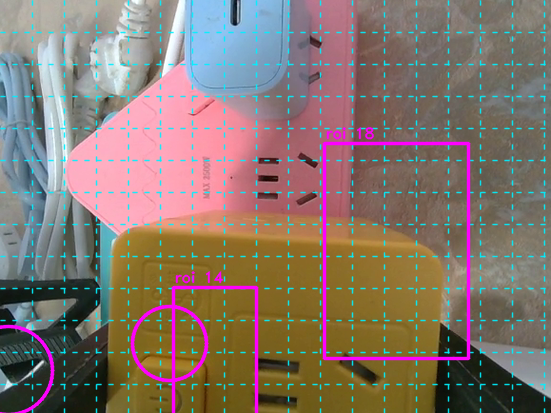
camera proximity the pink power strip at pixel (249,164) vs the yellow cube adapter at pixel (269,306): yellow cube adapter
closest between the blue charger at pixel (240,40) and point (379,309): point (379,309)
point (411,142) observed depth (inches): 5.6
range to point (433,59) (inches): 5.4
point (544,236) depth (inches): 4.8
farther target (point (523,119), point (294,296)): point (523,119)
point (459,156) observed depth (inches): 5.3
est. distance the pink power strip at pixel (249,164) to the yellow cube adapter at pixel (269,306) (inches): 3.0
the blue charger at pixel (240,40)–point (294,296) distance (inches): 2.5
